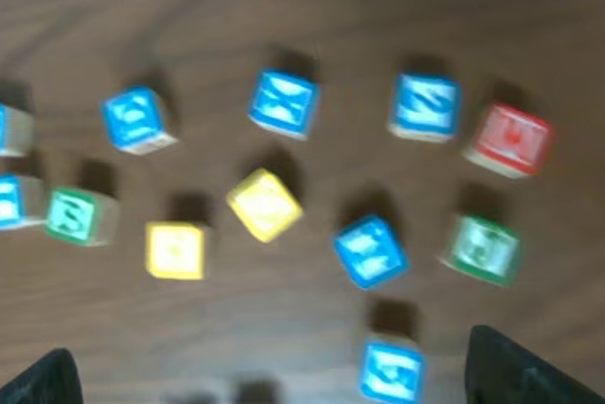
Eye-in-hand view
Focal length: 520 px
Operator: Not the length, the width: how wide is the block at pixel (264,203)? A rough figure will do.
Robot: Probably around 31 millimetres.
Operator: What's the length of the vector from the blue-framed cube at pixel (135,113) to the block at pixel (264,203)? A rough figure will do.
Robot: About 96 millimetres.
